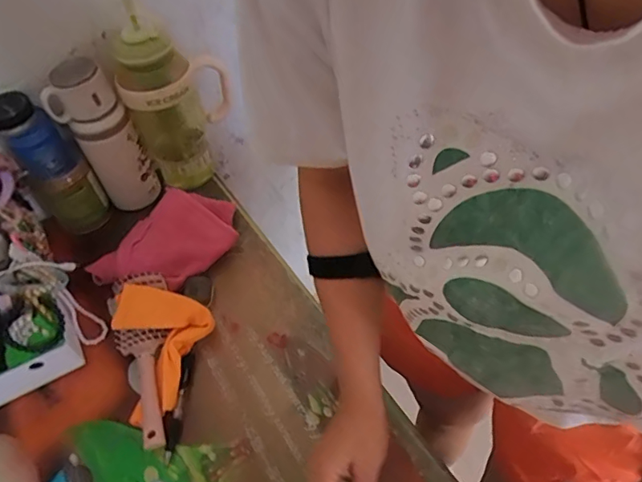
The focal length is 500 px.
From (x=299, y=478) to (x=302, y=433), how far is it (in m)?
0.049

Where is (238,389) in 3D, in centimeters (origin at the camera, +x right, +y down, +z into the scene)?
(-9.9, 17.8, 58.8)

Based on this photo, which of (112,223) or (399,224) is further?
(112,223)

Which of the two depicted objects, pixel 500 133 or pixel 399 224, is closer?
pixel 500 133

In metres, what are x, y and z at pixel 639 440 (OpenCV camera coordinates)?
(0.288, 0.181, 0.445)

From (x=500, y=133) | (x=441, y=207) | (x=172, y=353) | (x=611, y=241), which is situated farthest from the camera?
(x=172, y=353)

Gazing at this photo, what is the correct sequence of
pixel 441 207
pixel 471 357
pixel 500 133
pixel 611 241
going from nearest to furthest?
pixel 611 241 → pixel 500 133 → pixel 441 207 → pixel 471 357

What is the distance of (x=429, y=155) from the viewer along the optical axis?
26.3 cm

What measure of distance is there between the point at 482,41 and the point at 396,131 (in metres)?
0.059

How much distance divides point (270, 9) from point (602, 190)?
18.6cm

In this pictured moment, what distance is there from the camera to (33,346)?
0.539 meters

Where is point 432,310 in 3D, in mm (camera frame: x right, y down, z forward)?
(73, 46, 325)

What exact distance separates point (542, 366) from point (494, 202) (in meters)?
0.125

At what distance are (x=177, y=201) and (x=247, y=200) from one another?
30.2 cm

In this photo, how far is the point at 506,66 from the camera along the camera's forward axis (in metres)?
0.214

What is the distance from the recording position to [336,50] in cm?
26.0

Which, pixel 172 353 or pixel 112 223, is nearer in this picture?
pixel 172 353

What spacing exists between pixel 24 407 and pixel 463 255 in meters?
0.563

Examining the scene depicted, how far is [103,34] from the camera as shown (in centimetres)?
68.6

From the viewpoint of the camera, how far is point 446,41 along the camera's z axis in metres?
0.222

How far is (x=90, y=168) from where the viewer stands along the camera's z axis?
70.7cm

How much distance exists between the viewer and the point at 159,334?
2.005 feet

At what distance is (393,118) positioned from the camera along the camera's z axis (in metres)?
0.257
